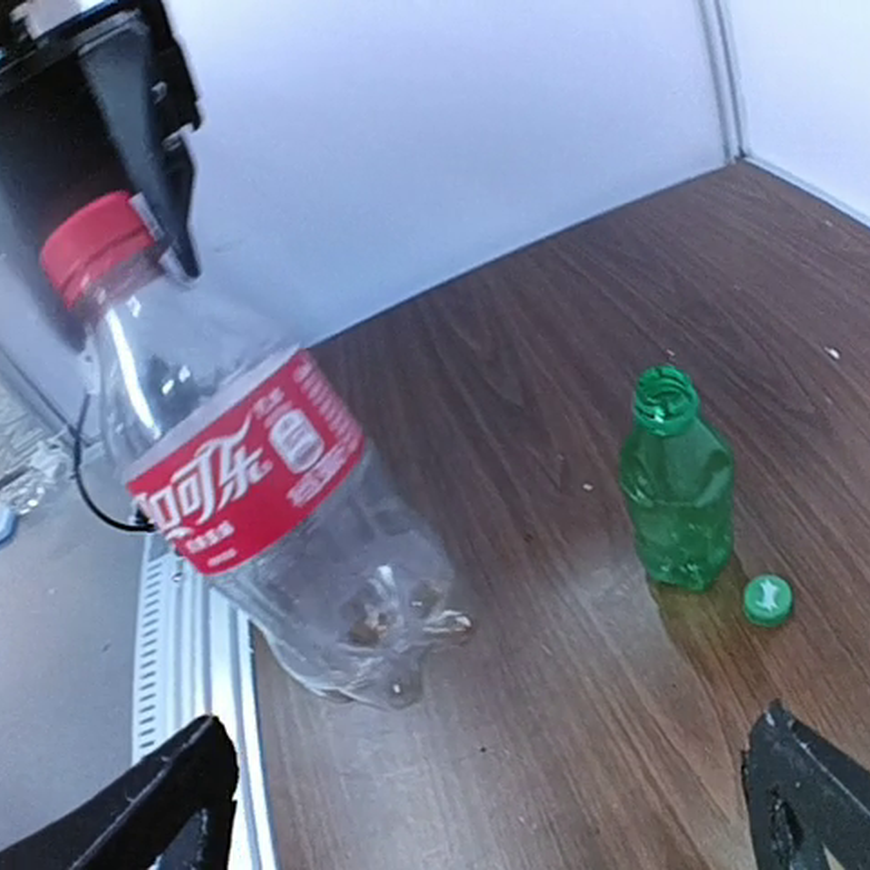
If an editor dragged the two together until they overlapped, respecting occlusion by depth, which of the red cap at (104,234) or the green bottle at (676,461) would get covered? Answer: The green bottle.
Which direction word would guide someone correctly about where the red cap at (104,234) is relative to the green cap at (769,597), left or right? Answer: Left.
If your eyes travel down the frame, which of the green cap at (769,597) or the red cap at (104,234) is the final one they meet? Answer: The green cap.
If you read the photo like a line of Hebrew text, does the green bottle at (676,461) come before or after the middle? Answer: Before.
If a flash went off at the camera, which object would its light reach last, the red cap at (104,234) or the green cap at (769,597)? Answer: The green cap.
With x increasing rightward, is the step dx from the green cap at (769,597) to the image centre positive? Answer: No.
